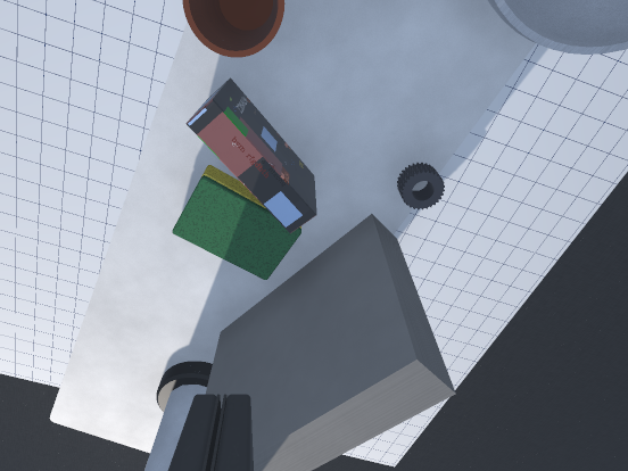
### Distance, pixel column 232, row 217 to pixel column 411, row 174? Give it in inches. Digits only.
5.7

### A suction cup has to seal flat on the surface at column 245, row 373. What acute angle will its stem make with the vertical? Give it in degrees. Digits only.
90

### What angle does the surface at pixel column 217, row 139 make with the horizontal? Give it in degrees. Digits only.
0

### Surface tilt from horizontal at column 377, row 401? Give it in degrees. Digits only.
0

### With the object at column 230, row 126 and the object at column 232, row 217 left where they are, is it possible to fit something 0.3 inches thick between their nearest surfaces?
yes

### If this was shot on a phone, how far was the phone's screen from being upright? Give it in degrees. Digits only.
59

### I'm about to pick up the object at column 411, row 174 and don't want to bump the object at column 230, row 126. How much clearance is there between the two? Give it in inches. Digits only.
2.7

